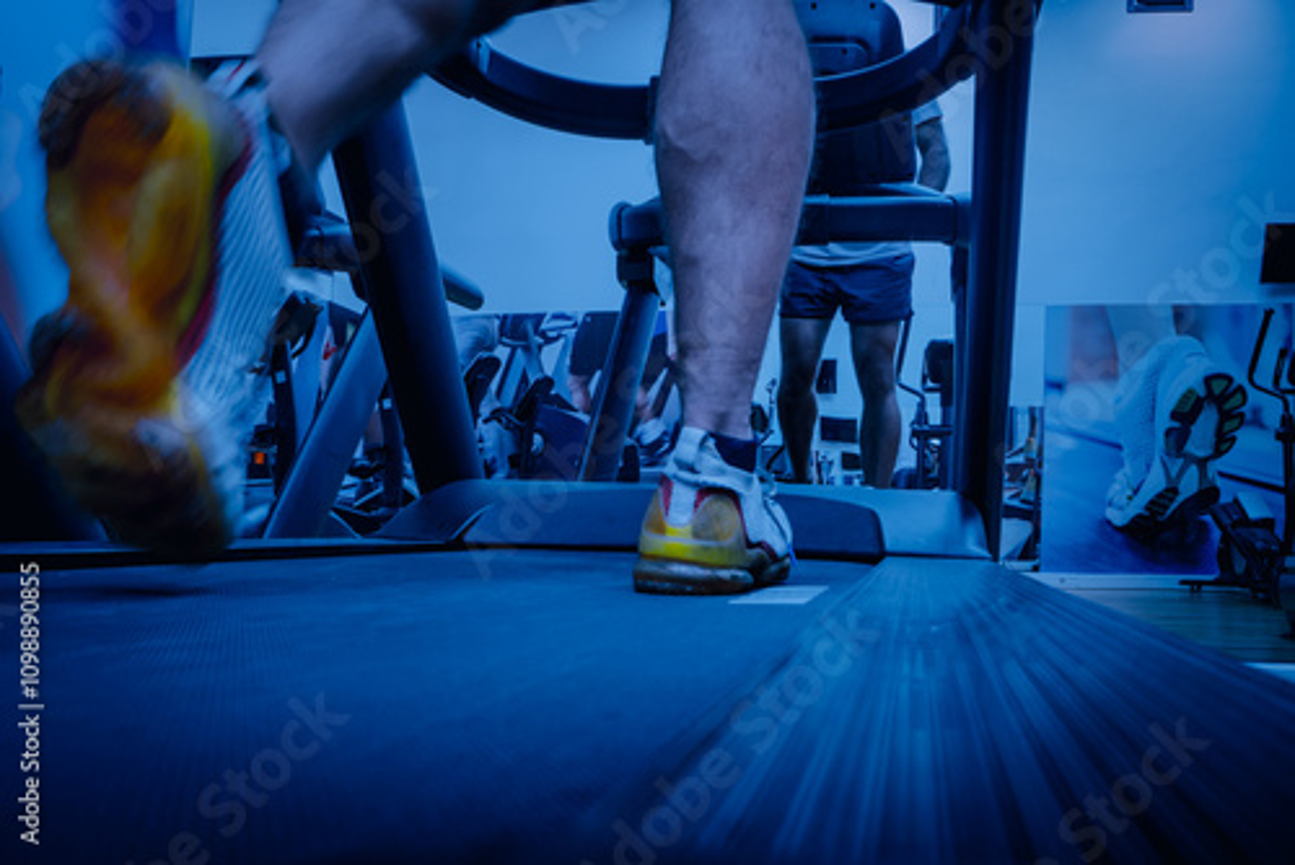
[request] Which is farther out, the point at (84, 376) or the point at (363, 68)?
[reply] point at (363, 68)
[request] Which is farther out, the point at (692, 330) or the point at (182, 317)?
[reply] point at (692, 330)
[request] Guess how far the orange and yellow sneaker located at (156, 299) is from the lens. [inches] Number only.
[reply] 30.2
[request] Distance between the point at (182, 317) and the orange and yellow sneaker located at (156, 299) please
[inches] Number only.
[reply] 0.7
